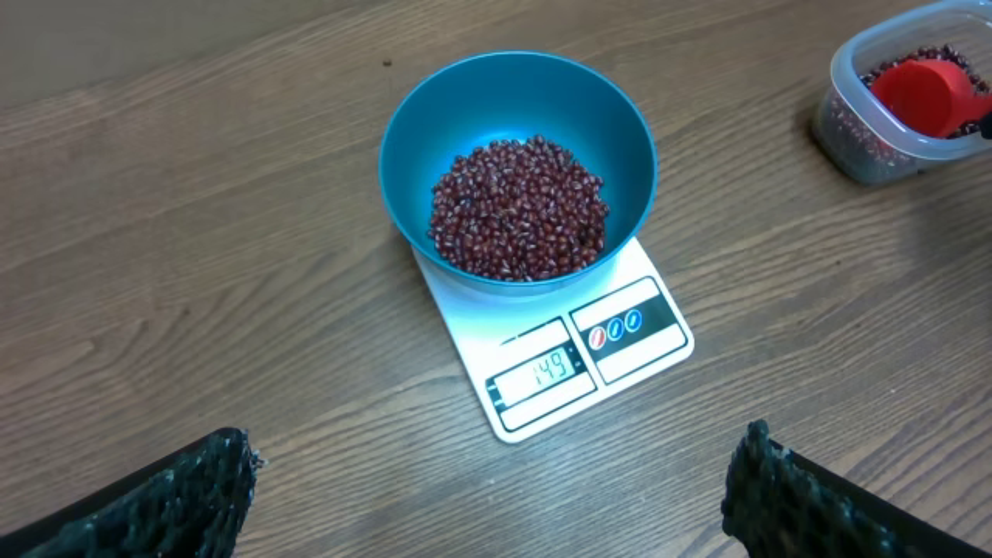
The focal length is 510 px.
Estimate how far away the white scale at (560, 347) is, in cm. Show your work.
Real span ≈ 15.1 cm
Opposite edges: (459, 351), (650, 261)
Span in pixels = √((650 − 459)² + (351 − 261)²) = 211 px
Depth = focal length × real span ÷ span in pixels = 510 × 15.1 ÷ 211 = 36.5 cm
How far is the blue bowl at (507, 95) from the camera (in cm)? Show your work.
Real span ≈ 16.6 cm
Opposite edges: (428, 79), (608, 259)
Span in pixels = √((608 − 428)² + (259 − 79)²) = 255 px
Depth = focal length × real span ÷ span in pixels = 510 × 16.6 ÷ 255 = 33.2 cm
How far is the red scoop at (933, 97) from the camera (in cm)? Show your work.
Real span ≈ 6.0 cm
Opposite edges: (900, 65), (962, 124)
Span in pixels = √((962 − 900)² + (124 − 65)²) = 86 px
Depth = focal length × real span ÷ span in pixels = 510 × 6.0 ÷ 86 = 35.6 cm
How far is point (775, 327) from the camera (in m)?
0.369
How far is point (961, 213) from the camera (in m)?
0.406
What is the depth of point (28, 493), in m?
0.328
